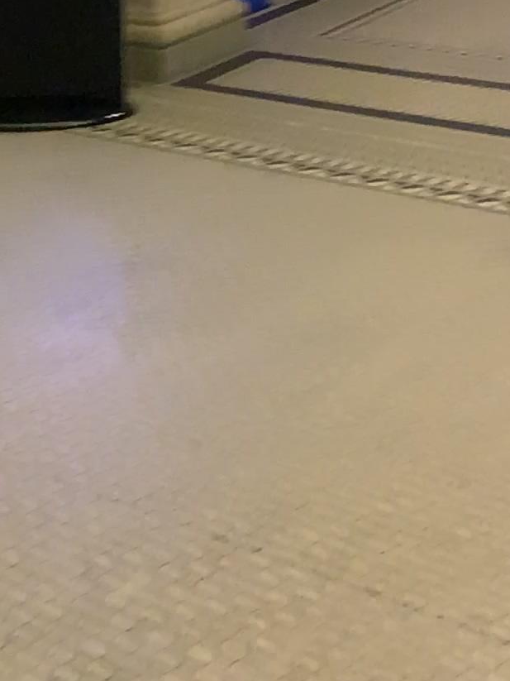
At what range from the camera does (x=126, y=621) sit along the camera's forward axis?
230cm

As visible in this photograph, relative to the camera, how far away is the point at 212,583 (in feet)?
7.87

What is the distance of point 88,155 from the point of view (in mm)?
4529

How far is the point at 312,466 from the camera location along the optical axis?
2.76 metres

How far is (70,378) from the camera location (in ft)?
10.1

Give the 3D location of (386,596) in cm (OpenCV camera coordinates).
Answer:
(23, 44, 238)

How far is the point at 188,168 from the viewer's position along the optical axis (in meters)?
4.42

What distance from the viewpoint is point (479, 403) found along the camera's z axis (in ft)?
9.89

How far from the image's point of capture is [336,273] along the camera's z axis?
3.64 metres

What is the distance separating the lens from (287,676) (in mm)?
2184
